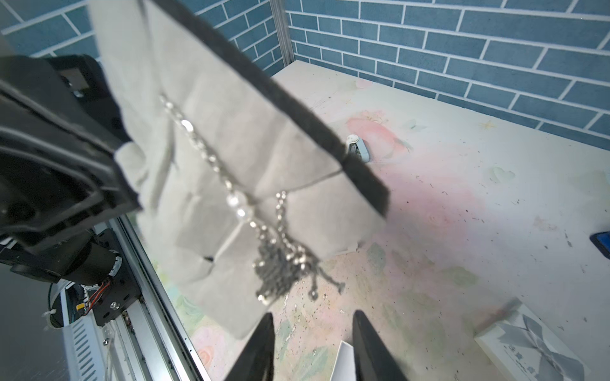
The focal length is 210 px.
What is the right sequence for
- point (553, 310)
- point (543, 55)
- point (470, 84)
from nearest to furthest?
point (553, 310)
point (543, 55)
point (470, 84)

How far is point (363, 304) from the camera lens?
1.038 feet

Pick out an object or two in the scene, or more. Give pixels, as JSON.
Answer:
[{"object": "necklace", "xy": [277, 264]}]

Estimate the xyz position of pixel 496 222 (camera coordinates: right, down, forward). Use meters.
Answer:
(0.313, 0.039, 0.356)

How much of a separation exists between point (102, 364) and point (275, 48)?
2.992 ft

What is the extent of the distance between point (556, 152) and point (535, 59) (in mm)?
172

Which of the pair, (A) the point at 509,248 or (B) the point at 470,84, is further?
(B) the point at 470,84

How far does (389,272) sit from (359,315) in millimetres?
276

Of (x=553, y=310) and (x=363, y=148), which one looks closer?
(x=553, y=310)

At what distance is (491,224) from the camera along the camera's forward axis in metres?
0.355

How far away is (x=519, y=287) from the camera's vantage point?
0.983ft

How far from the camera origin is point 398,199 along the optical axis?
0.408 meters

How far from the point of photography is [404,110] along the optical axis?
55.3 cm

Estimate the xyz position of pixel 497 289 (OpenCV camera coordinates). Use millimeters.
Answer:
(267, 121, 302)

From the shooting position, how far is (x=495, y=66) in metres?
0.454

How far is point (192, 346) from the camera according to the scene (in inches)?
12.74

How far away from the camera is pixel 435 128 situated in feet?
1.641

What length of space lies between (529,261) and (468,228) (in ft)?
0.273
